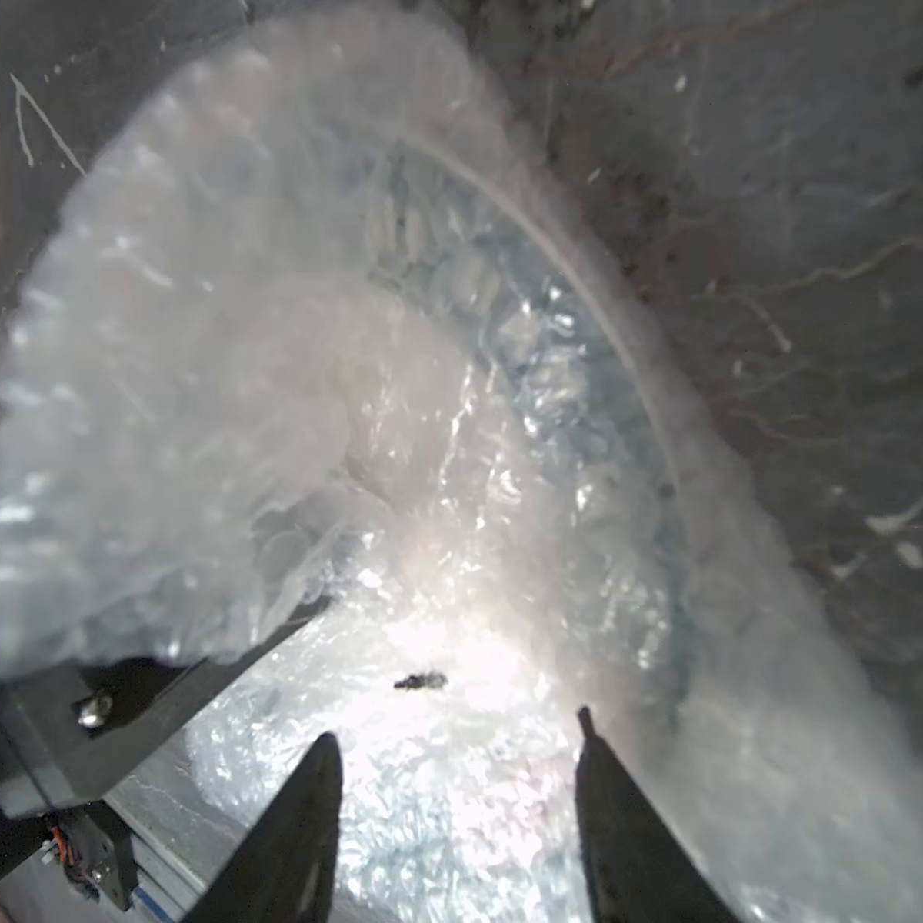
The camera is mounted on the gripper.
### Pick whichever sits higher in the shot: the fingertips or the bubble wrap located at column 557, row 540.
The bubble wrap located at column 557, row 540.

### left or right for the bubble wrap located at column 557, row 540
Right.

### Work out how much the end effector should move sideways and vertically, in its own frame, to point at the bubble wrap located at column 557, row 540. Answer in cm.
Right by 1.7 centimetres / up by 2.5 centimetres.

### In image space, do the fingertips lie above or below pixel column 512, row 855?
Above.

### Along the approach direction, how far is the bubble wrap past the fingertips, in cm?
2.9 centimetres.

